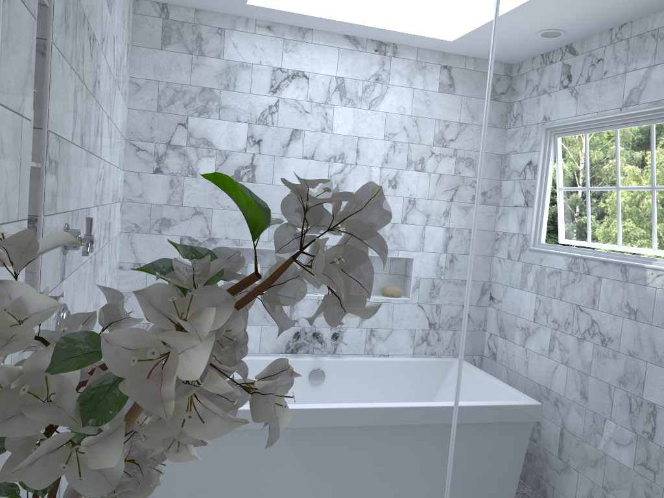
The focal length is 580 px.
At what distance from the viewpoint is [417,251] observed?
17.0ft

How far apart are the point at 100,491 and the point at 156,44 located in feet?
19.5

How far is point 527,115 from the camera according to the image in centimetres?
545

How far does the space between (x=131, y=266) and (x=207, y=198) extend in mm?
924

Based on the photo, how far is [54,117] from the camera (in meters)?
4.06

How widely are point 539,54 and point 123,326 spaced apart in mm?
5791

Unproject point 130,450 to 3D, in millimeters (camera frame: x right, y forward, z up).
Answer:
(-184, 527, -185)

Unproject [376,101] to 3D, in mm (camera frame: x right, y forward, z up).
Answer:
(439, 5686, 1459)

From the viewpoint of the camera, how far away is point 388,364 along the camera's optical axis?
4.71m

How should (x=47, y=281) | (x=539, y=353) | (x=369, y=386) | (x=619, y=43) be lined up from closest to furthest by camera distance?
(x=47, y=281), (x=539, y=353), (x=369, y=386), (x=619, y=43)

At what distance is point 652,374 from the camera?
363 cm

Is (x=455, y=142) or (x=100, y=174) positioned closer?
(x=100, y=174)

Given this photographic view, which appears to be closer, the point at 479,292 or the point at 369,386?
the point at 369,386

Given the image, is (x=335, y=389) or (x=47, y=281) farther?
(x=335, y=389)

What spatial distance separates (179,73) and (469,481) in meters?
4.47

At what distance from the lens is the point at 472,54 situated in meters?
5.74

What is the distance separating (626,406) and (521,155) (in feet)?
8.35

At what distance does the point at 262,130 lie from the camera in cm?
561

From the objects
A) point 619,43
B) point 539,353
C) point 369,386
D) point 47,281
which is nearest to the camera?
point 47,281

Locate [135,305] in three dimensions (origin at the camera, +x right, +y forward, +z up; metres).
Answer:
(-1.73, 5.04, -0.50)

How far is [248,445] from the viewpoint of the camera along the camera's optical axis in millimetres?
3906

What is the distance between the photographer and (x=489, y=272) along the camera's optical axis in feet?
16.8

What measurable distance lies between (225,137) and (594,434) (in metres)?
4.01
